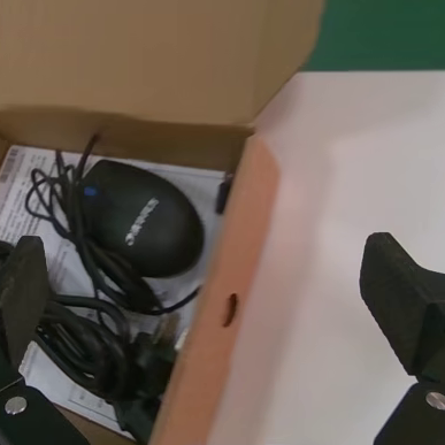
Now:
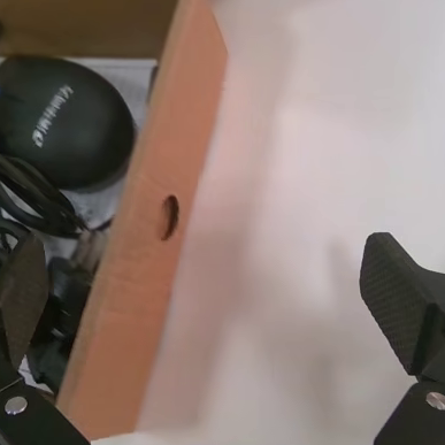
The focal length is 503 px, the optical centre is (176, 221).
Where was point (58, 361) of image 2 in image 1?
[142, 417]
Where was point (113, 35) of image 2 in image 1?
[188, 152]
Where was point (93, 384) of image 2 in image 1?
[172, 439]
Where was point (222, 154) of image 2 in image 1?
[273, 255]
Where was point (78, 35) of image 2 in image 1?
[160, 149]
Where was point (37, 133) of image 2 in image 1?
[129, 235]
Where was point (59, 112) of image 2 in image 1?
[147, 218]
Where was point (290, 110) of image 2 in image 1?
[329, 224]
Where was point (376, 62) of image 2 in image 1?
[400, 191]
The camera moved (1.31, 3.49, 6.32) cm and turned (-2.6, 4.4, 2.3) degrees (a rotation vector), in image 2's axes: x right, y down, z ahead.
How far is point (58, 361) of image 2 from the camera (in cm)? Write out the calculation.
Same point in image 1: (142, 417)
Lens distortion: small
Corrected for the turn = (142, 417) rotated by (2.6, -4.4, -2.3) degrees = (111, 394)
Parallax in x = 111 − 58 = 53 px
Pixels from centre = 111 − 176 = -65 px
Depth = (focal length × move right − pixels from centre × move ahead) ÷ parallax = (503 × 1.31 − (-65) × 6.32) ÷ 53 = (658.93 − (-410.8)) ÷ 53 = 1069.73 ÷ 53 = 20.2 cm
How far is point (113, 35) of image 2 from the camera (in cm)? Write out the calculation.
Same point in image 1: (188, 152)
Lens distortion: small
Corrected for the turn = (188, 152) rotated by (2.6, -4.4, -2.3) degrees = (146, 129)
Parallax in y = 129 − 35 = 94 px
Pixels from centre = 129 − 221 = -92 px
Depth = (focal length × move down − pixels from centre × move ahead) ÷ parallax = (503 × 3.49 − (-92) × 6.32) ÷ 94 = (1755.47 − (-581.44)) ÷ 94 = 2336.91 ÷ 94 = 24.9 cm
